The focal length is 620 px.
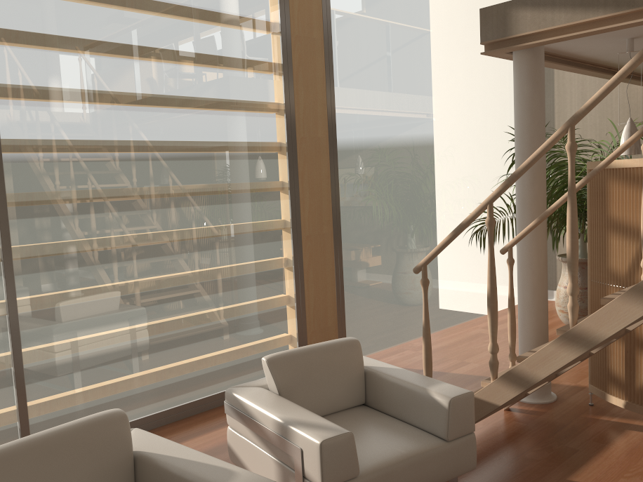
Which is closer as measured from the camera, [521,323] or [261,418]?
[261,418]

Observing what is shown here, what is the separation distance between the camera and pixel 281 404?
2884mm

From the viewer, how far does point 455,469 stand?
288cm

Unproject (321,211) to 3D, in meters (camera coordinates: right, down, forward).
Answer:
(0.00, -0.25, 5.20)

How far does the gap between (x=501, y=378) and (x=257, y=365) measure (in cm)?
220

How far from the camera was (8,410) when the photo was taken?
359cm

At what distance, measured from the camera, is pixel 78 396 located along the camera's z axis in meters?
3.84

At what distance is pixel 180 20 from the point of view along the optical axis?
4239 mm

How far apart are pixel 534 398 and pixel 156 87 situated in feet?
10.9

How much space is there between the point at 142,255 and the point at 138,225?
0.20m

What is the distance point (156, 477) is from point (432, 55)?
5.04 m

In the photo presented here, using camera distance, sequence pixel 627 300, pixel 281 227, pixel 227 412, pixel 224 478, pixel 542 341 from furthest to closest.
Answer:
pixel 281 227, pixel 542 341, pixel 227 412, pixel 627 300, pixel 224 478

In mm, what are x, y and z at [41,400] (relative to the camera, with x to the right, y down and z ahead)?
(-1650, 938, 3685)

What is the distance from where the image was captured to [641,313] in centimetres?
259

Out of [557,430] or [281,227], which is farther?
[281,227]

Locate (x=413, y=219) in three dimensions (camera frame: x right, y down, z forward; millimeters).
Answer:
(905, -213, 6089)

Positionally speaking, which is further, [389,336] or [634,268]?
[389,336]

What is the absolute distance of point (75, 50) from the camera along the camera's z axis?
3.76 m

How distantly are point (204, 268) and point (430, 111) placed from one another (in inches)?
119

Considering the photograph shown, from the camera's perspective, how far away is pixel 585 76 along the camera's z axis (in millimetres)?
7118

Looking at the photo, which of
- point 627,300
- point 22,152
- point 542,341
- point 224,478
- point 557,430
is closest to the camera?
point 224,478

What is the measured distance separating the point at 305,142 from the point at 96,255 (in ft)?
6.37

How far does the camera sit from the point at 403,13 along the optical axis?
232 inches
